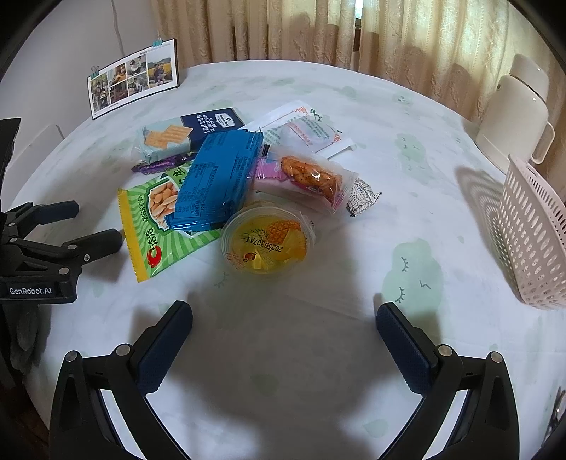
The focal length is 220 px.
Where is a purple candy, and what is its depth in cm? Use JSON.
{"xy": [163, 165], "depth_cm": 17.3}
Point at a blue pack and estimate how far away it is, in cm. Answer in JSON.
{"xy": [219, 177], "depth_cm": 12.4}
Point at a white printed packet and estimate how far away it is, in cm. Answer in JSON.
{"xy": [304, 131], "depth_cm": 17.8}
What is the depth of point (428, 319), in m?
0.10
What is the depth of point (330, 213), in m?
0.15
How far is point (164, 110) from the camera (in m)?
0.29
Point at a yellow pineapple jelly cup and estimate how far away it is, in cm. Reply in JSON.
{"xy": [267, 244], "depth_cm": 10.8}
